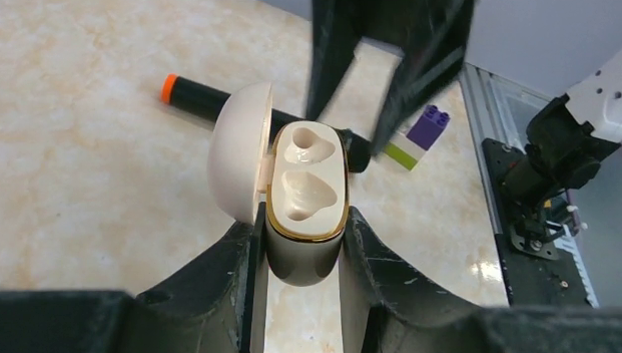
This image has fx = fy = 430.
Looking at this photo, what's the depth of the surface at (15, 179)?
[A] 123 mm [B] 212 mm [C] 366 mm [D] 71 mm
[C]
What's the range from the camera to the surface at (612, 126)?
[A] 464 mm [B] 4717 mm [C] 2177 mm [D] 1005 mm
[A]
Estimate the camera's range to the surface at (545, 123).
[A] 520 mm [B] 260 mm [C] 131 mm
[A]
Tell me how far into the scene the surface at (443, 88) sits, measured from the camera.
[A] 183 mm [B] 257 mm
[B]
